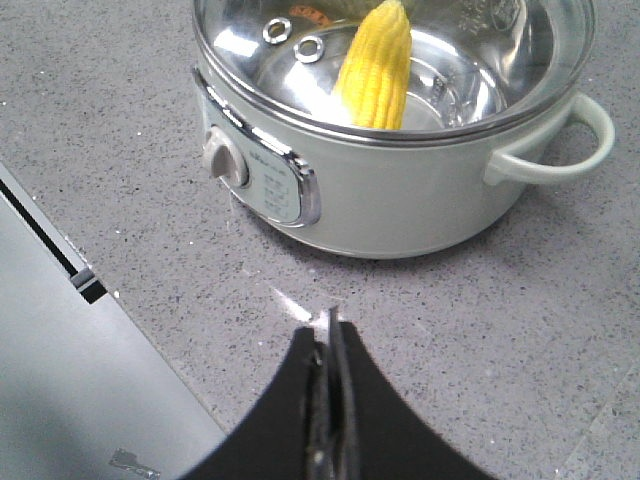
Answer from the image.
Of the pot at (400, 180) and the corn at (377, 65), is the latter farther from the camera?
yes
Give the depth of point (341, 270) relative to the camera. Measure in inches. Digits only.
13.9
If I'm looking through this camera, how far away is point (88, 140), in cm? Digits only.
41.5
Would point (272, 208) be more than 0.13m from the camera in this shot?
yes
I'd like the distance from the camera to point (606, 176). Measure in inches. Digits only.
15.7
